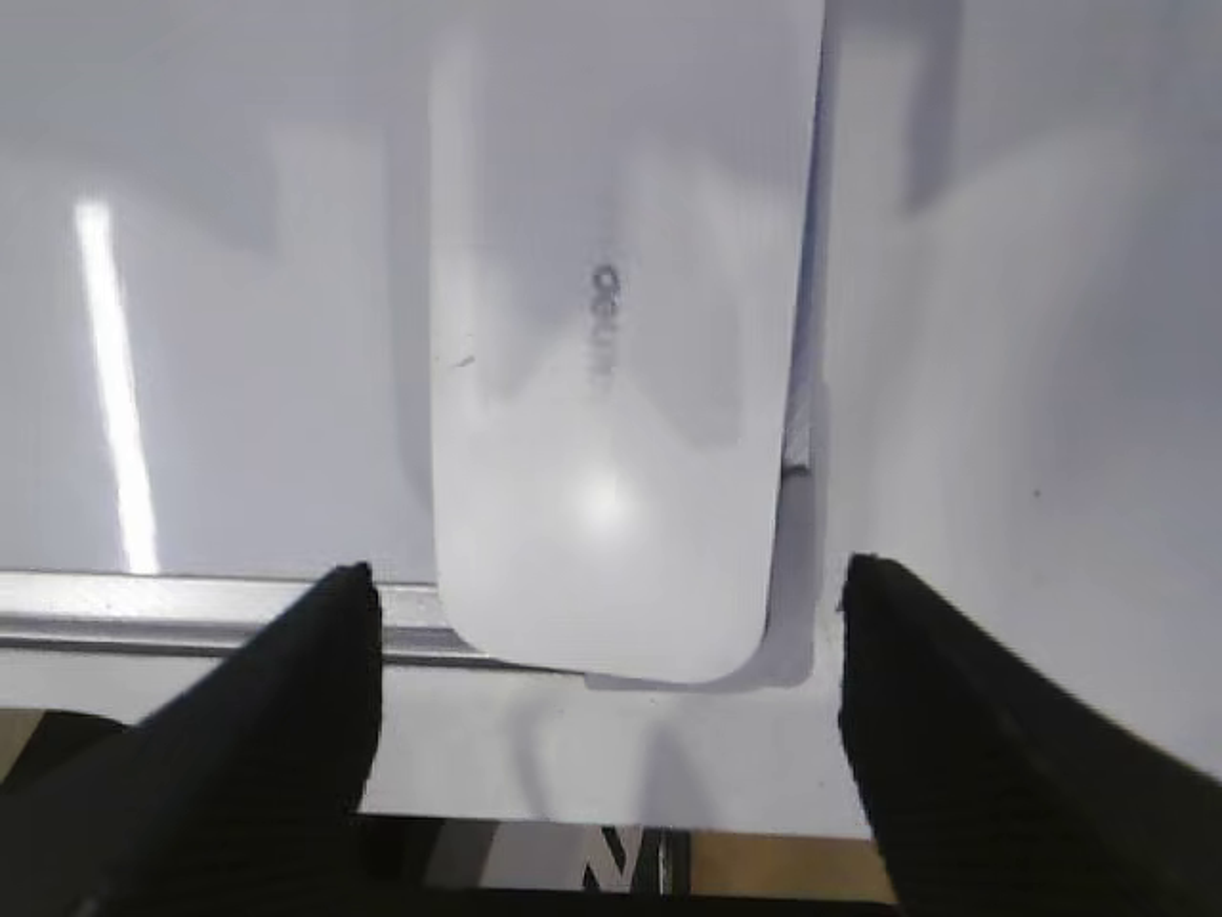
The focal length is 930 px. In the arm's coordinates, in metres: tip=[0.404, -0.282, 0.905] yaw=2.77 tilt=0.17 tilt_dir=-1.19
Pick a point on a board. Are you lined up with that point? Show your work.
Board: at (210, 287)
Where the gripper would land: (630, 497)
Error right in the picture ≈ -0.093 m
Error up in the picture ≈ 0.027 m
Picture right, in the arm's axes = (cos(yaw), sin(yaw)) = (cos(2.77), sin(2.77)) = (-0.932, 0.363)
Picture up, in the arm's axes = (-sin(yaw), cos(yaw)) = (-0.363, -0.932)
Move = error right * picture right + error up * picture up = -0.093 * (-0.932, 0.363) + 0.027 * (-0.363, -0.932) = (0.077, -0.059) m
New position = tip + move = (0.404, -0.282) + (0.077, -0.059) = (0.481, -0.341) m
Length of the move = sqrt(0.077^2 + (-0.059)^2) = 0.097 m
Lined up (within 0.02 m)? 0.097 >= 0.02, so no
